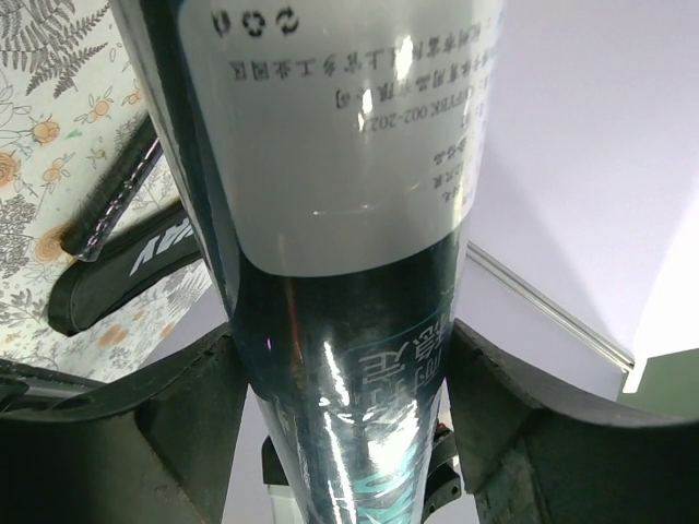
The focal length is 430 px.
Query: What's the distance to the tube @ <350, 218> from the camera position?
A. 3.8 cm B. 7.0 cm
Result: B
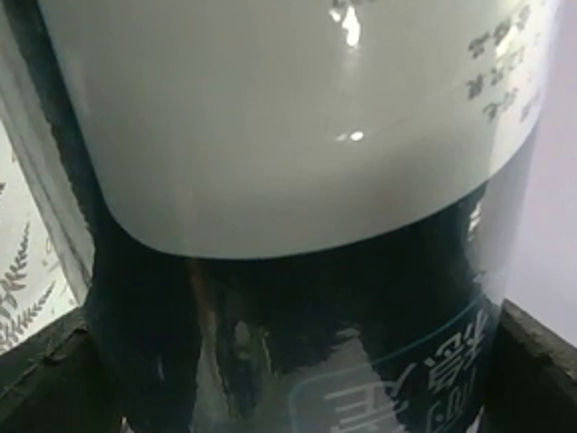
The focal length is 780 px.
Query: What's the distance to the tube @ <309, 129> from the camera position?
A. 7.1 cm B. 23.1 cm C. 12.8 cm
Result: A
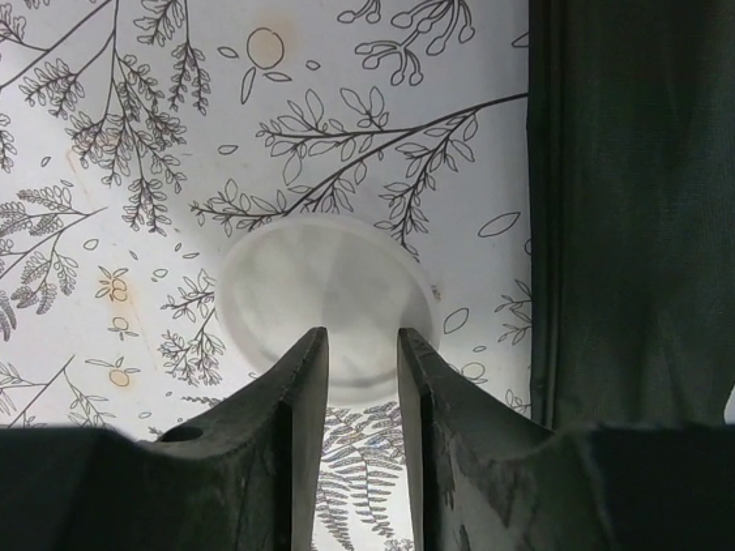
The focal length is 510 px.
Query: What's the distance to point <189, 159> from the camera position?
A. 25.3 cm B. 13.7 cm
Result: B
